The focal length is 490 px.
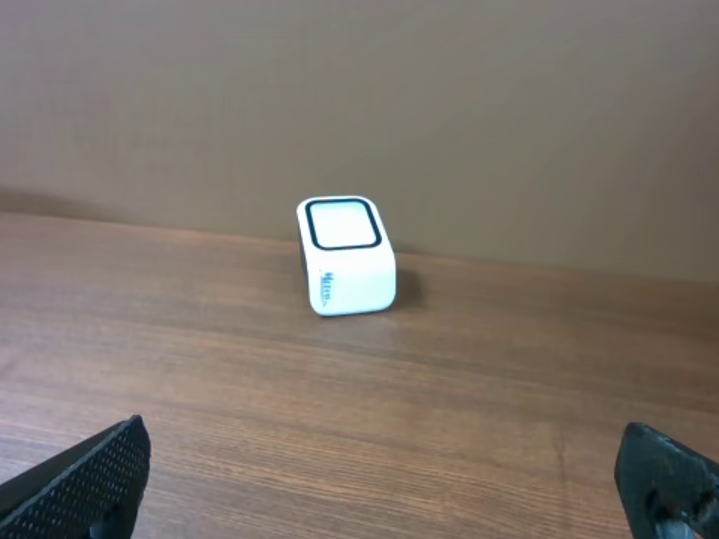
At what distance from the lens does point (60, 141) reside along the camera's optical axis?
68.9 cm

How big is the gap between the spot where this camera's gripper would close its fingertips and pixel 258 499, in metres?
0.243

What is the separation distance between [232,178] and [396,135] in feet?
0.750

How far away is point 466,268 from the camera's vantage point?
59.9cm

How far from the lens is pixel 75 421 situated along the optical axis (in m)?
0.362

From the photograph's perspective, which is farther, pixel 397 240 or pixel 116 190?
pixel 116 190

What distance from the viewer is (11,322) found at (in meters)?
0.481

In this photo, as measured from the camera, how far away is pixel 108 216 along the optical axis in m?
0.728

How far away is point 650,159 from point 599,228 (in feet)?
0.310

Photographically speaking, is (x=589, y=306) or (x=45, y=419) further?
(x=589, y=306)

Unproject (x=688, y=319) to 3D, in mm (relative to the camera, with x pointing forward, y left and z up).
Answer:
(498, -351, -53)

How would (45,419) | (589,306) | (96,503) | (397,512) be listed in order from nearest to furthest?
1. (96,503)
2. (397,512)
3. (45,419)
4. (589,306)

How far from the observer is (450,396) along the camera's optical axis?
38.9cm

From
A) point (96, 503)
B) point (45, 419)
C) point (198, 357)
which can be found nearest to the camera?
point (96, 503)

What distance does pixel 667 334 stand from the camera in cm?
47.1

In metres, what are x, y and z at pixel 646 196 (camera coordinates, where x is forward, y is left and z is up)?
(0.545, -0.333, 0.084)

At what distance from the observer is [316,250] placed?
1.606ft

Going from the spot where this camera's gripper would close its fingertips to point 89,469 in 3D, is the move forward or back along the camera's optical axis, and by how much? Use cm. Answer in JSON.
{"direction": "back", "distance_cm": 1.7}

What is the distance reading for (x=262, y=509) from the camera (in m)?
0.296

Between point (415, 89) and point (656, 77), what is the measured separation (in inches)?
10.01

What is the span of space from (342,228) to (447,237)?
0.169m

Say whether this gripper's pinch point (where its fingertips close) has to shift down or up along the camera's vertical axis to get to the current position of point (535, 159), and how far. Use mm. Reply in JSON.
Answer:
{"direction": "up", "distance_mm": 163}

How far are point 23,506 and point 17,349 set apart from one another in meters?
0.457

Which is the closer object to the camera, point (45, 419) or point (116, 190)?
point (45, 419)

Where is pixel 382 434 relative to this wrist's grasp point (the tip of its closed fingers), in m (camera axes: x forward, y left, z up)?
(0.257, -0.013, -0.085)

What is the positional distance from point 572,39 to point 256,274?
431 millimetres

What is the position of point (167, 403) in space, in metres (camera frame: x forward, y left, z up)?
(0.379, 0.147, -0.103)
